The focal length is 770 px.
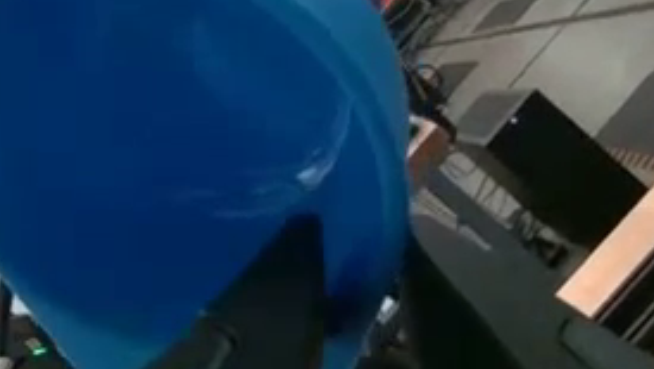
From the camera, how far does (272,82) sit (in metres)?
0.123

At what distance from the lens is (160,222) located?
13.6 centimetres

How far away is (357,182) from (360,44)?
23mm

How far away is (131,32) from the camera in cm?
12.1

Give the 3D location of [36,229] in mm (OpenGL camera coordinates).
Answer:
(-50, -8, -131)

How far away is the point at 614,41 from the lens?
368.8 cm

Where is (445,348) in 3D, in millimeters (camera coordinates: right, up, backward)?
(14, -19, -93)

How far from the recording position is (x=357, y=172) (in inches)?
4.49

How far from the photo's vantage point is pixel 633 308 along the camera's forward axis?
1.952 feet

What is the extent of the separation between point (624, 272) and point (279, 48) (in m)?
0.603

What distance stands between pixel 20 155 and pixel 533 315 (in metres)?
0.090

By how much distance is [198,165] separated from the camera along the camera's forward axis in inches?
5.18

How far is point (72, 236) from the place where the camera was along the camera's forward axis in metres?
0.133

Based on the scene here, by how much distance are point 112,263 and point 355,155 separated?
0.050m

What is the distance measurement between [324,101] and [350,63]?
0.090ft

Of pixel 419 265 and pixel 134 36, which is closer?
pixel 419 265

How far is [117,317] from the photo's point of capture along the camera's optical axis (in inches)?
5.32

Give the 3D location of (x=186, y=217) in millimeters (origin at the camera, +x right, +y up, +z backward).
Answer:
(-25, -6, -135)
